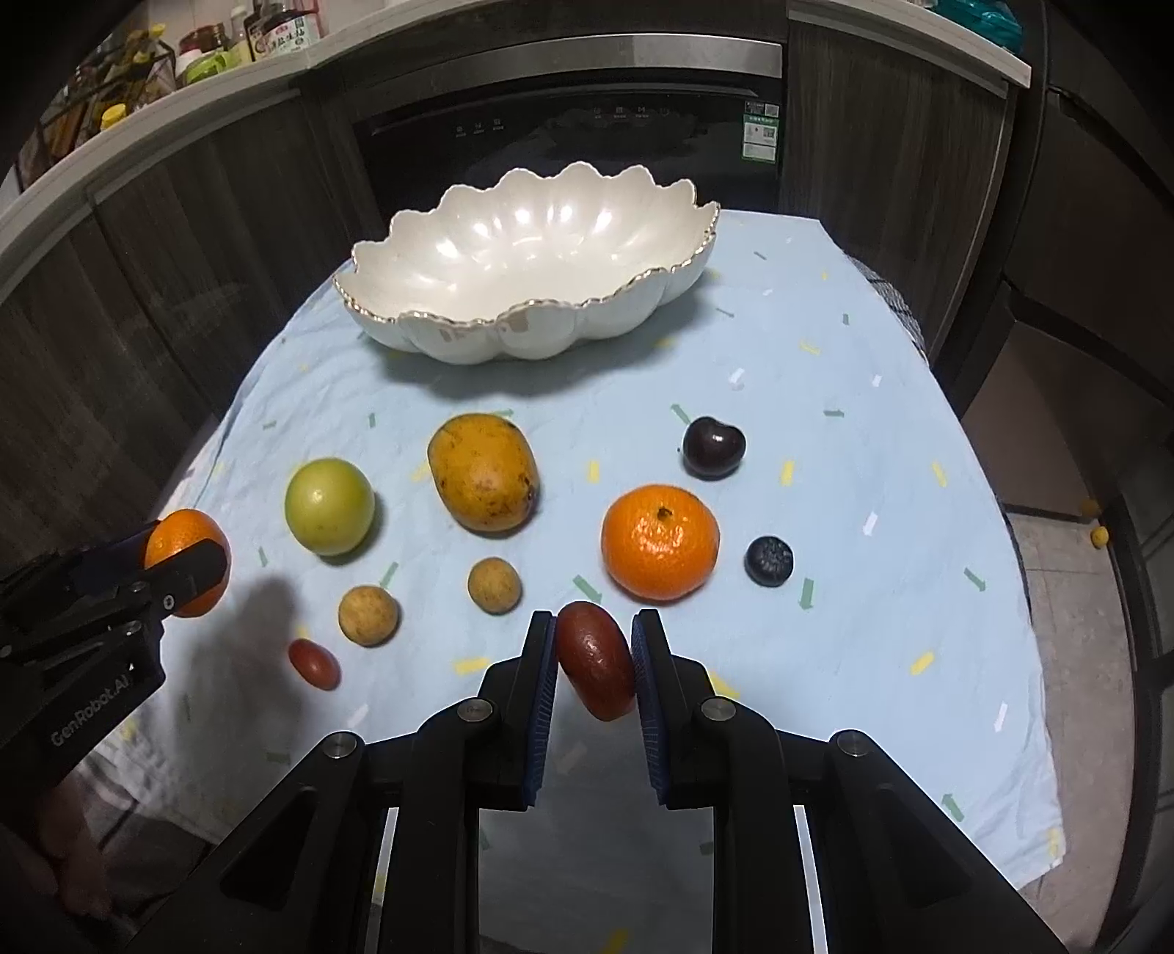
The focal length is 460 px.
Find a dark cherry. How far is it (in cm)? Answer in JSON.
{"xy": [715, 448], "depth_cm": 20.2}
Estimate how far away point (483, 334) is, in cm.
22.0
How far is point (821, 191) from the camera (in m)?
0.428
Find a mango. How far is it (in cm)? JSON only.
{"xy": [482, 470], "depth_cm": 19.0}
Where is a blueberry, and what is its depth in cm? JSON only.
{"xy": [769, 560], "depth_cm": 17.6}
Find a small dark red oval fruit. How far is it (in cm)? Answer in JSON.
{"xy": [594, 660], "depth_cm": 11.0}
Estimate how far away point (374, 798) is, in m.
0.061
